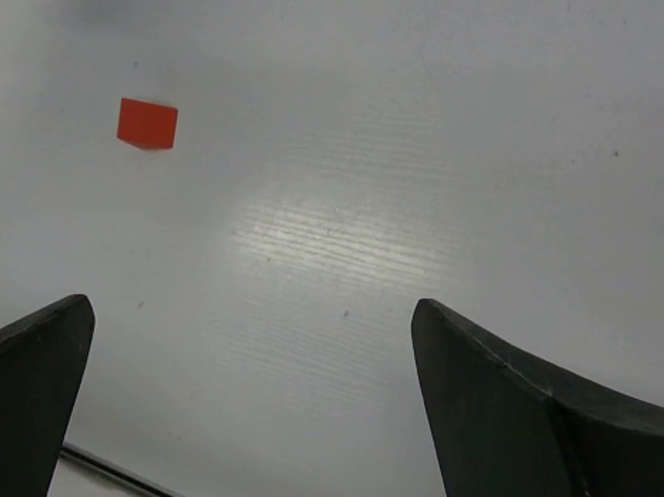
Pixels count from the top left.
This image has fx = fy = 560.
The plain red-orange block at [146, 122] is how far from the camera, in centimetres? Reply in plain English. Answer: The distance between the lens and the plain red-orange block at [146, 122] is 39.0 cm.
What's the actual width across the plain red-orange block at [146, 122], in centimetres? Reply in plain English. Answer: The true width of the plain red-orange block at [146, 122] is 3.9 cm.
